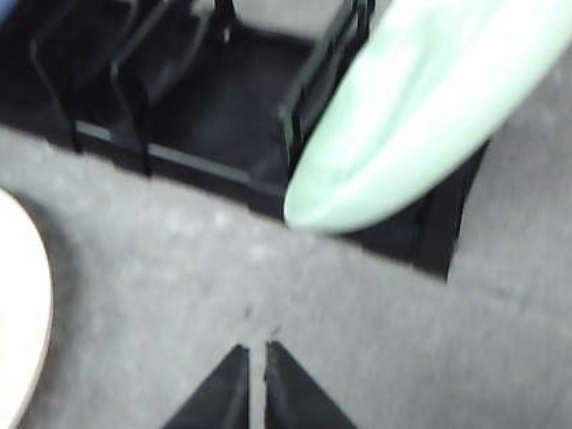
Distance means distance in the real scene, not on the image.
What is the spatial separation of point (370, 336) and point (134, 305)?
11.5cm

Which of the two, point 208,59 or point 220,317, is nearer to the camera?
point 220,317

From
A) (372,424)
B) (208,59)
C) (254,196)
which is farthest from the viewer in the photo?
(208,59)

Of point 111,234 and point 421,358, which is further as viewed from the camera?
point 111,234

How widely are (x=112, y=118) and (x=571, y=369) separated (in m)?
0.260

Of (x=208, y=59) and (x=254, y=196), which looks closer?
(x=254, y=196)

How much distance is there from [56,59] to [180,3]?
0.236ft

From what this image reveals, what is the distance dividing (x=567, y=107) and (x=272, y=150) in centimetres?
15.4

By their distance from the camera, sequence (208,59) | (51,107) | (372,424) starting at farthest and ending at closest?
(208,59), (51,107), (372,424)

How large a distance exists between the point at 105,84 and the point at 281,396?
305mm

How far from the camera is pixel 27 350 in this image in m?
0.282

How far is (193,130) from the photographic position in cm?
35.0

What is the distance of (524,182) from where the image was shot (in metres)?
0.307

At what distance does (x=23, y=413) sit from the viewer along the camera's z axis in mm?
277

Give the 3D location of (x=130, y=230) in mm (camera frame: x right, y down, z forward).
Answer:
(-83, 8, 324)

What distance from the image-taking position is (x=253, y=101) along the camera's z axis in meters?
0.356

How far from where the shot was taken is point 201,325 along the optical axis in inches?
11.34

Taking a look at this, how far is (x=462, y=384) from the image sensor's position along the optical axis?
25.8 centimetres

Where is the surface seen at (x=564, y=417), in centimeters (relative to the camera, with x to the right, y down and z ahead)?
(10.8, 7.9, 24.6)

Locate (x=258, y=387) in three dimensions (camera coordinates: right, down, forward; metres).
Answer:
(-0.012, 0.075, 0.268)

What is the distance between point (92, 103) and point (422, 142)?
0.774 feet

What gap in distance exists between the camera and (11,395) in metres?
0.271

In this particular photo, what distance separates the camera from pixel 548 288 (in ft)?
0.905
